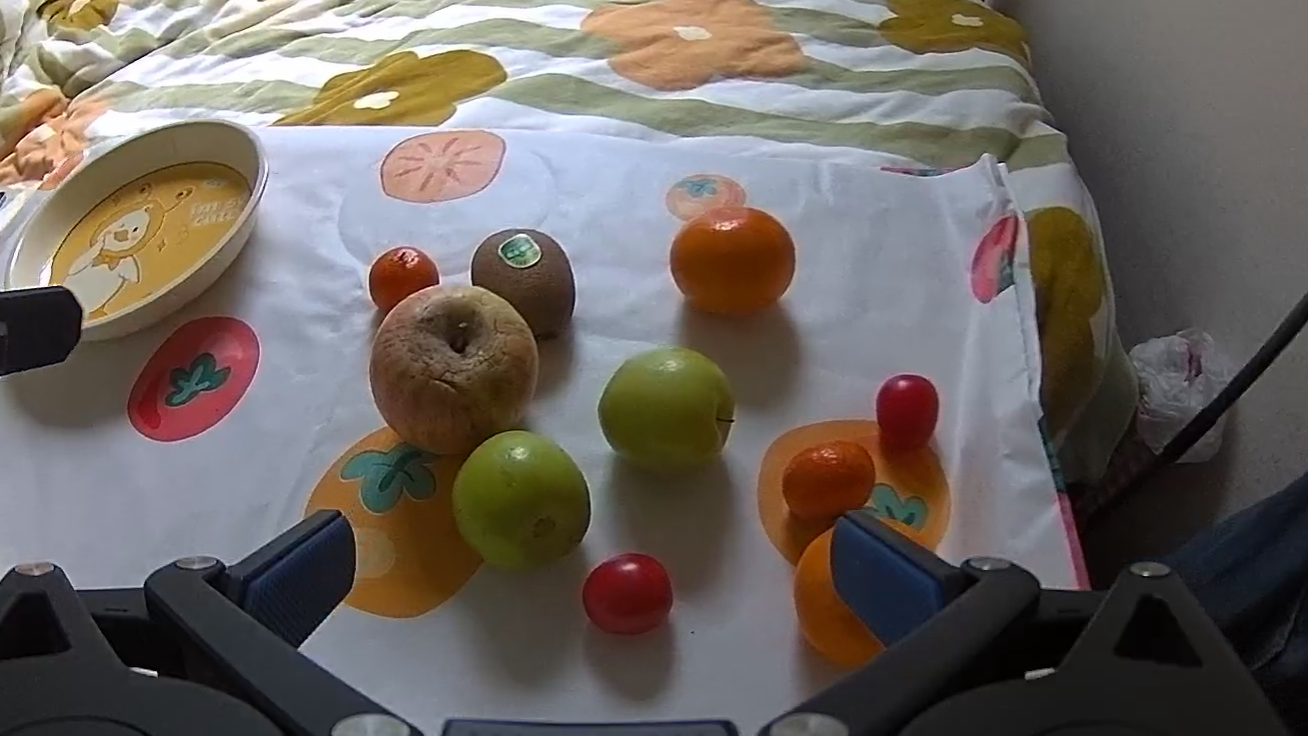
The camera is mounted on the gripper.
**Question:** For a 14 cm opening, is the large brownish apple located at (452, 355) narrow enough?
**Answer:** Yes

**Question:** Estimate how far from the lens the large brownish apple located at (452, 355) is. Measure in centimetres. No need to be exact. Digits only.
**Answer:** 30

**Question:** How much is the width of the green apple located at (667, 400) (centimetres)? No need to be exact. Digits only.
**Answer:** 5

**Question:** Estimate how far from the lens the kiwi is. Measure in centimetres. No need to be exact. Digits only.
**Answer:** 36

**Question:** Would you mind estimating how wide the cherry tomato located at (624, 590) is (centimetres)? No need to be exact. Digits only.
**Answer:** 3

